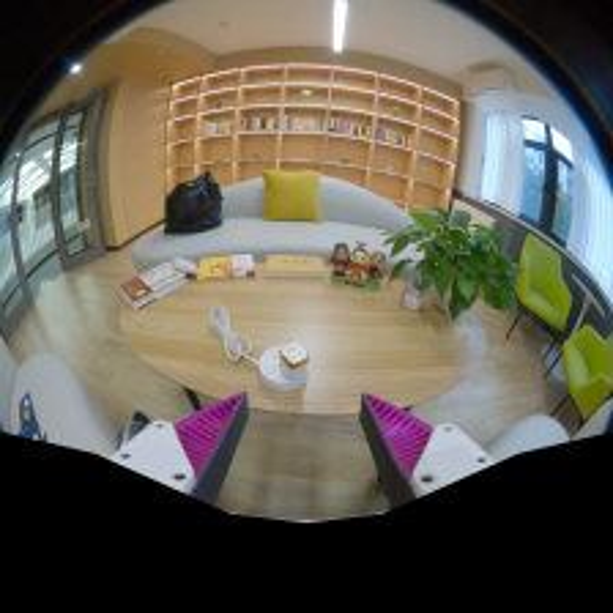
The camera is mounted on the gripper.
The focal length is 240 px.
Of the grey sofa @ x=277, y=233 and the wooden table @ x=357, y=329, the one in front from the camera's view is the wooden table.
The z-distance from the camera to the potted plant @ x=452, y=261 is 55.7 cm.
The depth of the white charger @ x=291, y=359 is 40.2 cm.
The distance separating the white charger @ x=291, y=359 and the wooden table @ x=357, y=329 is roughly 26.5 cm.
The spot at pixel x=414, y=129 has a depth from the camera of 215.9 cm.
In the real scene, the grey sofa @ x=277, y=233 and the potted plant @ x=452, y=261 are separated by 96.7 cm, point to point.
The distance of the spot at pixel x=455, y=359 from the spot at pixel x=116, y=337 is about 151.7 cm.
